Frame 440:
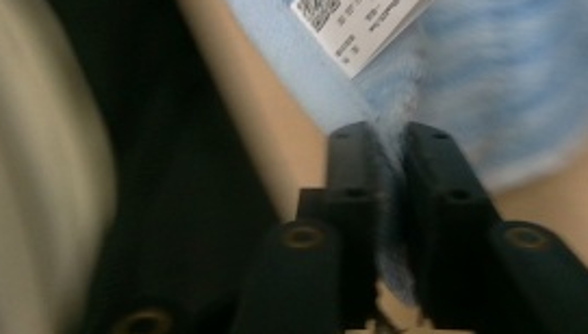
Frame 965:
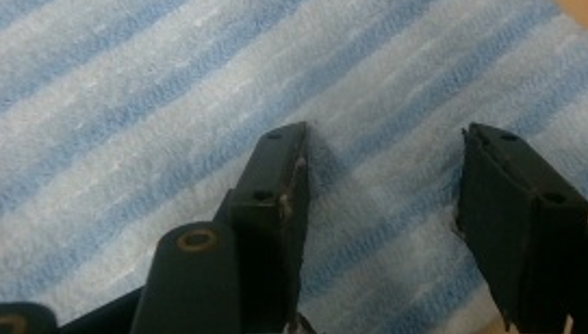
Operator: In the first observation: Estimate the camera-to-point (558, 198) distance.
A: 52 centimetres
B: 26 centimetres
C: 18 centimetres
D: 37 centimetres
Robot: C: 18 centimetres
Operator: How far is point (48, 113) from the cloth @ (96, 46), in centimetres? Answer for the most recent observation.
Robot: 2 centimetres.
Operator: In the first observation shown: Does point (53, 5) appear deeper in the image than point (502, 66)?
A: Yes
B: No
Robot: A: Yes
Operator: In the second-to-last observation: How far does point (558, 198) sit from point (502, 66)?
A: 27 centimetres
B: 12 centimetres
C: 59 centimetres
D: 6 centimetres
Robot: D: 6 centimetres
